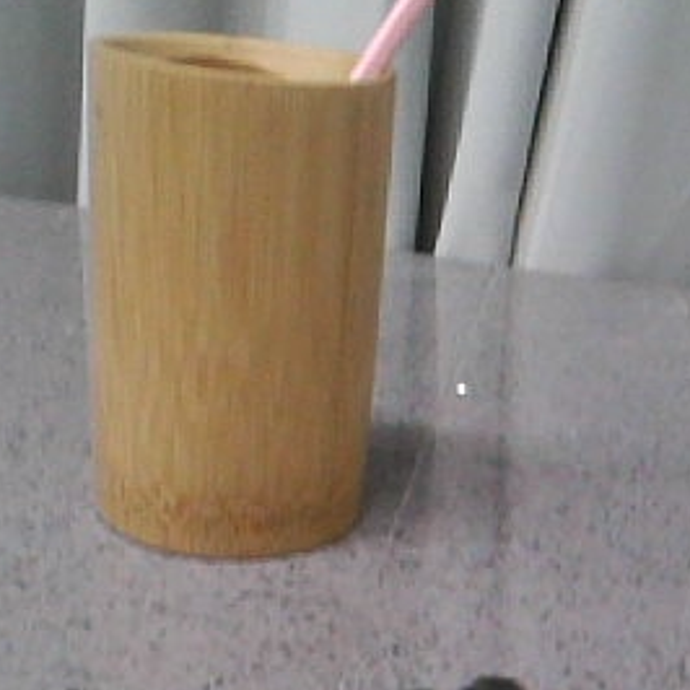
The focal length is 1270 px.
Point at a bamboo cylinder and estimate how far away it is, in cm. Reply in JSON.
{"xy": [239, 154], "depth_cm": 30.4}
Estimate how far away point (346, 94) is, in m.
0.31
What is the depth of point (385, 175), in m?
0.33
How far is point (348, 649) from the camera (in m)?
0.31
